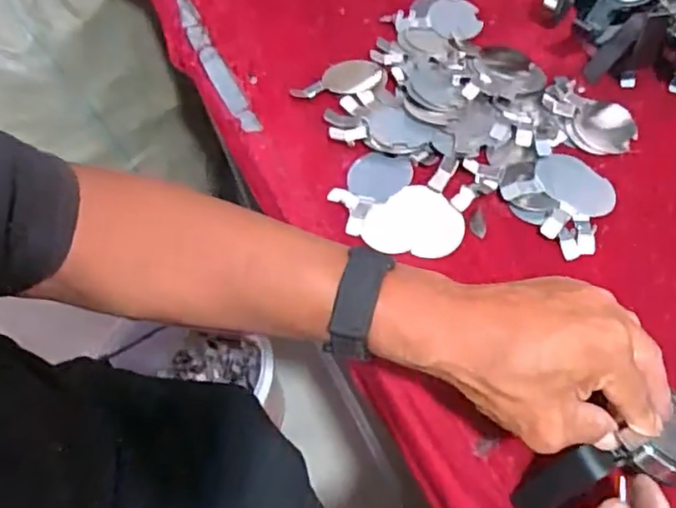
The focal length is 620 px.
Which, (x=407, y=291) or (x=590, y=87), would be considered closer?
(x=407, y=291)

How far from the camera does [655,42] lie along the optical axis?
0.549 meters

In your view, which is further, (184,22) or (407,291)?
(184,22)

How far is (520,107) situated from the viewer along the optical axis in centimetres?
56.0

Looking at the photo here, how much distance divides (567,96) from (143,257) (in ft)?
1.351

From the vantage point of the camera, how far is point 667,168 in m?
0.527

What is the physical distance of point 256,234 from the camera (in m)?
0.377

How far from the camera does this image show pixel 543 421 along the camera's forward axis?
32.2 centimetres

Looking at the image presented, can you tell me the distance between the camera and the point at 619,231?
19.57 inches

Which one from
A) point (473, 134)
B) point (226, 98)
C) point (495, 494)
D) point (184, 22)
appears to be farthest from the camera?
point (184, 22)

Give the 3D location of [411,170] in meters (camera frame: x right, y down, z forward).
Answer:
(0.066, -0.074, 0.545)

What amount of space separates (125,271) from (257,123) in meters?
0.259

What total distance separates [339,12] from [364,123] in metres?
0.179

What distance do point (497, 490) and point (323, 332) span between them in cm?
16.5

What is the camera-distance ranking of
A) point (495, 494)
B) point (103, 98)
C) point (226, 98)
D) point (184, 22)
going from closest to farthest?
point (495, 494) → point (226, 98) → point (184, 22) → point (103, 98)

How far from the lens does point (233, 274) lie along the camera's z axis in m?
0.370

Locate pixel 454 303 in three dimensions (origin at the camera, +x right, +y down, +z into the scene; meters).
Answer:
(0.067, 0.028, 0.346)

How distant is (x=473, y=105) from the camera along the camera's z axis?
0.571 m

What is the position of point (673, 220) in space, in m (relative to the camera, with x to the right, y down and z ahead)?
(0.286, -0.028, 0.498)

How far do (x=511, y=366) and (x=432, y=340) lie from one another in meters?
0.045

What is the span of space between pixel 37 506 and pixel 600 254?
42.6 cm

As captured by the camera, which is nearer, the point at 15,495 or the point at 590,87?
the point at 15,495

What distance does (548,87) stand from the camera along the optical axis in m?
0.584
